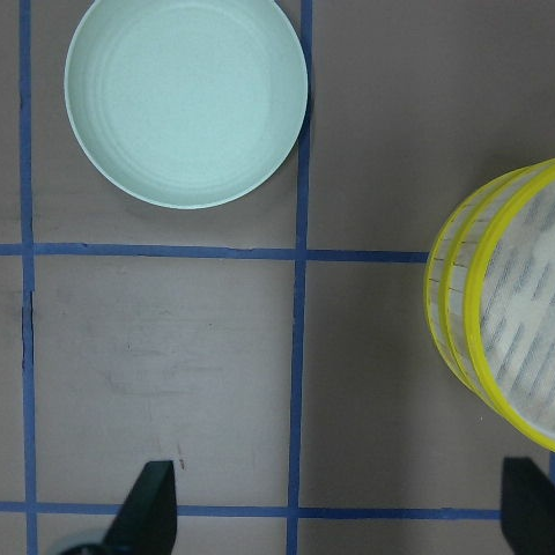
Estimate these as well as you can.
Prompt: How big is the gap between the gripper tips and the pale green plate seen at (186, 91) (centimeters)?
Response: 38.7 cm.

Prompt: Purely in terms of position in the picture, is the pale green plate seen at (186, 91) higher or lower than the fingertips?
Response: Higher.

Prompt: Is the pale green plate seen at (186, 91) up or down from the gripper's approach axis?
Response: Up.

